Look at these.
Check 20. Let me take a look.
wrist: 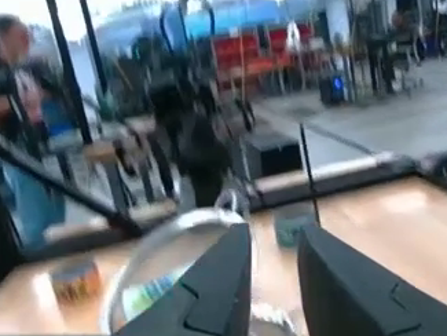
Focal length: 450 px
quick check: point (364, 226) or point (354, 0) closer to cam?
point (364, 226)

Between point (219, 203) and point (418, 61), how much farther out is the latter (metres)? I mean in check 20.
3.75

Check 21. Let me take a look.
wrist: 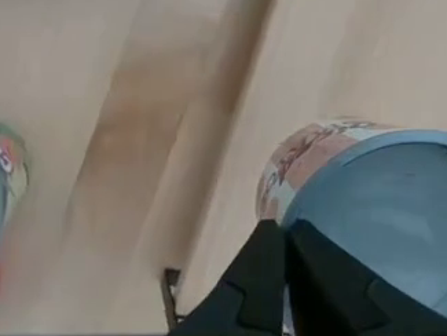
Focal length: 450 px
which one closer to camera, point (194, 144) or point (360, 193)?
point (360, 193)

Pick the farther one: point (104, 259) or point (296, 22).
point (104, 259)

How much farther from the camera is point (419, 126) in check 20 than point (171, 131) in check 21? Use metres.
3.15

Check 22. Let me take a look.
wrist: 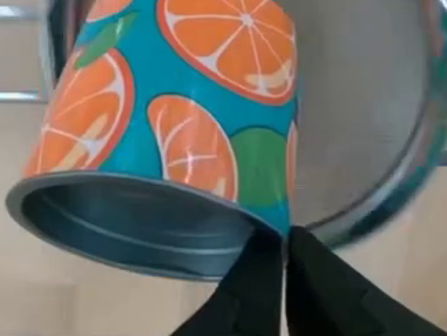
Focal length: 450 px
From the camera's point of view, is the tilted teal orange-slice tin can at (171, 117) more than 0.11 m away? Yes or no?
No

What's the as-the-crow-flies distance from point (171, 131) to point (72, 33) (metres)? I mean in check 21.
0.08

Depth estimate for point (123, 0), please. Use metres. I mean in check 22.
0.10

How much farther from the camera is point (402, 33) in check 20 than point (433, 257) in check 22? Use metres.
4.17

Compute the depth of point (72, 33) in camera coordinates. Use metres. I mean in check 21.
0.24

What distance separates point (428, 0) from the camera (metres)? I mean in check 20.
4.27

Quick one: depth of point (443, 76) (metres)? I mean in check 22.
0.11

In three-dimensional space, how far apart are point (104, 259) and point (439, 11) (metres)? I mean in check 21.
0.24

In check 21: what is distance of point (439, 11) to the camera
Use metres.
0.24

